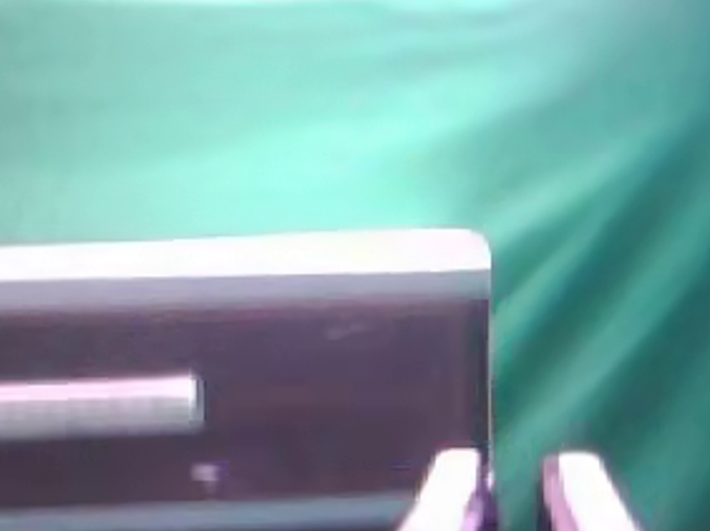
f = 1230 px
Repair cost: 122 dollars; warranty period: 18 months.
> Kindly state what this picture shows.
The picture shows a blurry view of a dark-fronted, boxy object with a pale top edge before a green backdrop, with two gripper fingertips at the bottom.
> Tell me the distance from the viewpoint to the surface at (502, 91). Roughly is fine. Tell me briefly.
Around 27 in.
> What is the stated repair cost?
122 dollars
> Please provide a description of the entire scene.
A boxy object with a dark front, a pale top edge and a light horizontal bar resembling a handle occupies the lower left of the view. Behind it is a green, fabric-like backdrop with soft folds. Two pale gripper fingertips are visible at the bottom right, and the image is rather blurry.
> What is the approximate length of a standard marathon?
A standard marathon is approximately 42.2 kilometres long.
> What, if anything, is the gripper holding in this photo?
Nothing visible
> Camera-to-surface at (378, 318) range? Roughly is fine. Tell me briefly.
The surface at (378, 318) sits about 20 in away.
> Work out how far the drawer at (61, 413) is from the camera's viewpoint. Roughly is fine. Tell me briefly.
20 in from the camera.
